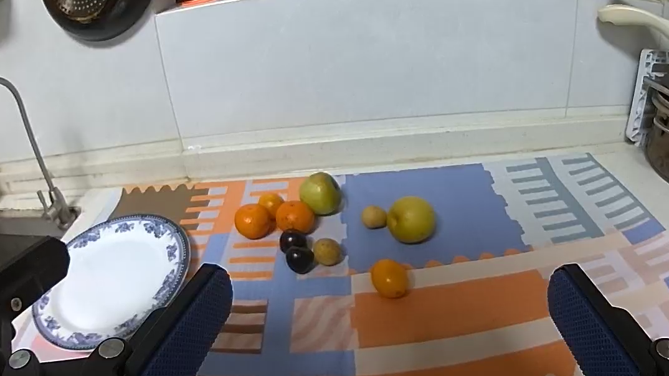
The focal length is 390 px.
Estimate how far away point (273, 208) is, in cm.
42.4
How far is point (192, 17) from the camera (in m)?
0.430
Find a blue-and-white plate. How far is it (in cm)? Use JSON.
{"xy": [129, 264], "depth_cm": 35.1}
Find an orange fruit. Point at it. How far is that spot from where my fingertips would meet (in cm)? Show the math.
Where the fingertips would meet: at (393, 258), depth ≈ 12.9 cm
Orange fruit: at (292, 213), depth ≈ 39.4 cm
Forward = object depth - fingertip depth = 39.4 - 12.9 = 26.5 cm
Right of the fingertips ≈ -10.4 cm
Down from the fingertips ≈ 2.8 cm
Distance = sqrt(forward^2 + right^2 + down^2) = sqrt(26.5^2 + (-10.4)^2 + 2.8^2) = 28.6 cm
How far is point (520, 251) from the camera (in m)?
0.372
